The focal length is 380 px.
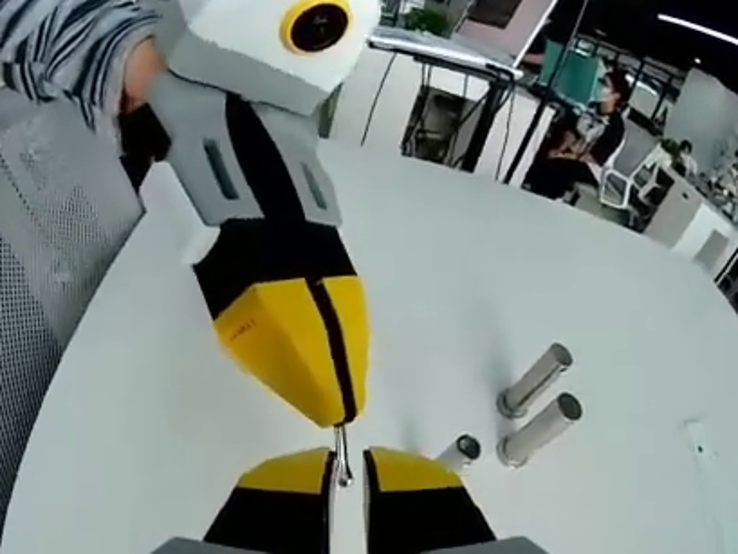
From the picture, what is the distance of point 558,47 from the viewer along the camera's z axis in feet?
4.67

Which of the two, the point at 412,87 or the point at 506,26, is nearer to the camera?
the point at 506,26

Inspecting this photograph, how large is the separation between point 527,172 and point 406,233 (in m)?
2.13

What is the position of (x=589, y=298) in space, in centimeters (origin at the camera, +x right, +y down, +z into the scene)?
(26.9, 2.5, 41.1)

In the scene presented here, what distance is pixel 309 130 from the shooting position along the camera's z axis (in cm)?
16.4

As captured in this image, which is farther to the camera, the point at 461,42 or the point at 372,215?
the point at 461,42

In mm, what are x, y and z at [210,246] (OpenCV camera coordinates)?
(-46, -9, 103)

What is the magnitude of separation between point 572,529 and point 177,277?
34.2cm

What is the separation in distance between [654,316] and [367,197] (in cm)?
44.2

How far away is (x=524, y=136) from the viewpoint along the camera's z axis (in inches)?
67.10

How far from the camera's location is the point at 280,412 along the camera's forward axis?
0.21 m

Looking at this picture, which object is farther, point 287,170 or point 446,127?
point 446,127

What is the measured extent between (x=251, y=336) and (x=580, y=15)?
1977 millimetres

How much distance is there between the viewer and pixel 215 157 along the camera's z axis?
115 millimetres

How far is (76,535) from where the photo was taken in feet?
0.38

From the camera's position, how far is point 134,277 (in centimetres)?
25.0

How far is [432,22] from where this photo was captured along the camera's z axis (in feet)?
10.42

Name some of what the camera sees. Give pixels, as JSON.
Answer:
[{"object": "small cotter pin", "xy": [343, 452]}]
